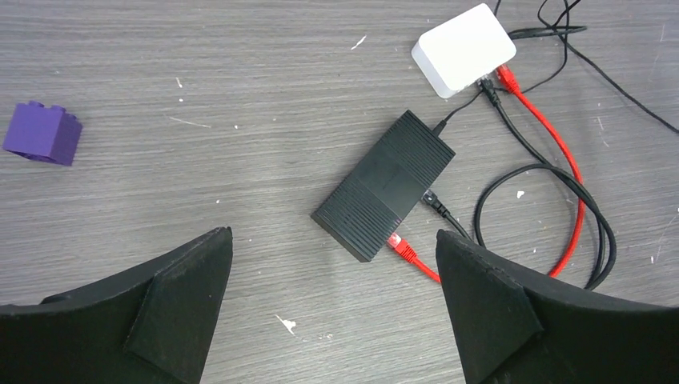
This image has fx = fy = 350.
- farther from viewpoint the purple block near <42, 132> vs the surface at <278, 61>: The surface at <278, 61>
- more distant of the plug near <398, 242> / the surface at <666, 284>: The surface at <666, 284>
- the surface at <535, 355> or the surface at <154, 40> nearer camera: The surface at <535, 355>
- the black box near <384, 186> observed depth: 319 mm
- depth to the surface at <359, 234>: 307 mm
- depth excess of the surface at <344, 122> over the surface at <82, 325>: 286 mm
